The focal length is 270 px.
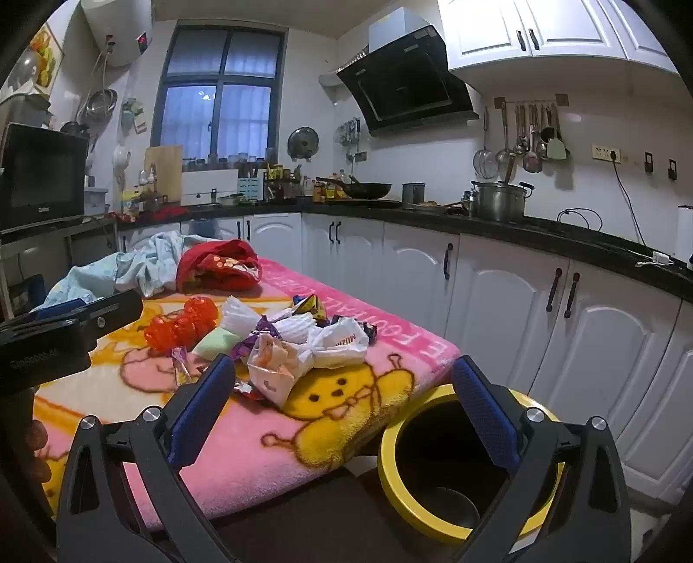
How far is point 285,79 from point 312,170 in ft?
3.24

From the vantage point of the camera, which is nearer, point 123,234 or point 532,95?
point 532,95

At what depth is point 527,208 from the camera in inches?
40.24

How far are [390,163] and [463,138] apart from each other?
63.4 cm

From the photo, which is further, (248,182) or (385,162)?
(248,182)

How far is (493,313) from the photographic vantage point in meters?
0.75

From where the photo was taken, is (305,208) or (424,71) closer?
(424,71)

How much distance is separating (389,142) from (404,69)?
62.1 cm

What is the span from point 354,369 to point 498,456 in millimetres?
290

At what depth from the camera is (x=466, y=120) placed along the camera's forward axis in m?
1.18

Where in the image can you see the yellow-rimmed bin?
(433, 516)

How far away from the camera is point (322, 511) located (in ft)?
0.61

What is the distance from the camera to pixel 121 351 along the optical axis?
31.2cm

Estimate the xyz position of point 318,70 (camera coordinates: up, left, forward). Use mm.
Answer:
(2132, 252, 2005)

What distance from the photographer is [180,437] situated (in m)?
0.06

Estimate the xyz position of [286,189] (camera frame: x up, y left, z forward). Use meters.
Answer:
(0.797, 0.489, 2.105)

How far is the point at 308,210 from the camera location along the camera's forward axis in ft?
5.61

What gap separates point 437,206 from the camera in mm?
1020
